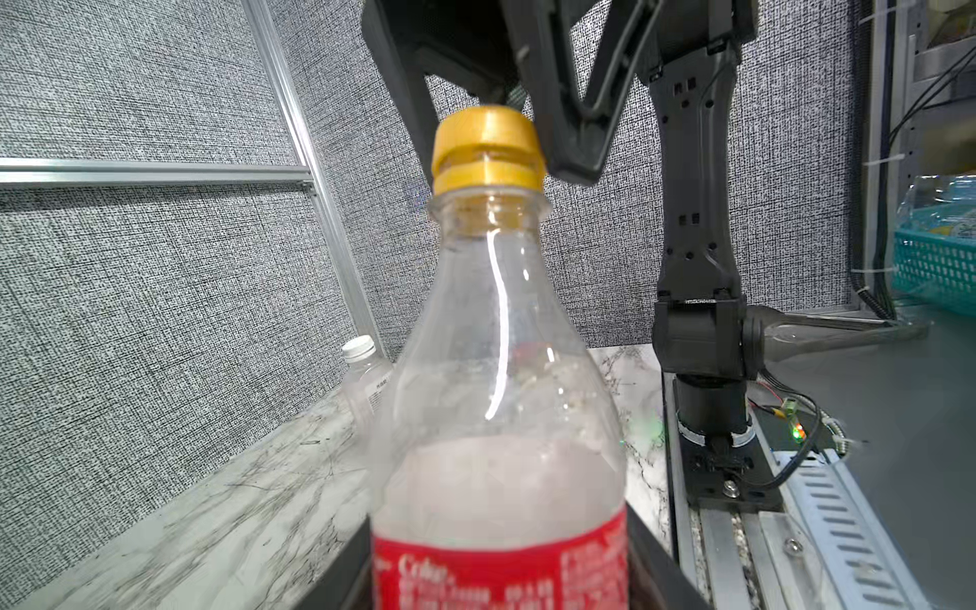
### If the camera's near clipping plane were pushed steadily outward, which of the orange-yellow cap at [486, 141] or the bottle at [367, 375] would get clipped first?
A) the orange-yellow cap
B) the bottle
A)

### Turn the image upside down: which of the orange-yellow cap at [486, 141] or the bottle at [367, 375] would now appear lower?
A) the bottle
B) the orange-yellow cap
B)

